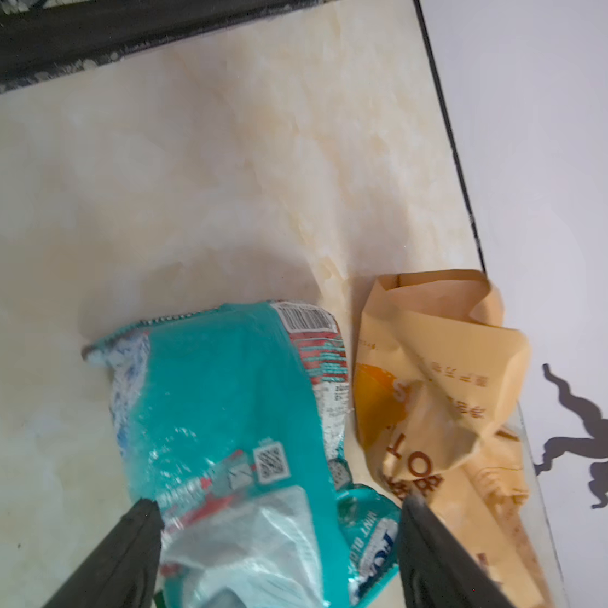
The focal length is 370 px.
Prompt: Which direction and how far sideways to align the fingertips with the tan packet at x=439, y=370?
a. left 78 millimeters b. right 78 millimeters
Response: b.

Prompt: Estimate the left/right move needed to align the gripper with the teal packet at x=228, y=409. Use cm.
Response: left 1.6 centimeters

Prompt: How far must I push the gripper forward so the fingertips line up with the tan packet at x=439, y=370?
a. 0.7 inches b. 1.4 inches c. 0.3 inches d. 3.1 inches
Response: d.

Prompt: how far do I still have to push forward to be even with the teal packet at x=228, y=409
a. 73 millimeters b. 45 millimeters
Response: b.

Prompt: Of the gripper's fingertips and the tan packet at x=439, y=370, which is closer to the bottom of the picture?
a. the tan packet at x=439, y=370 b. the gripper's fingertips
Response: b.

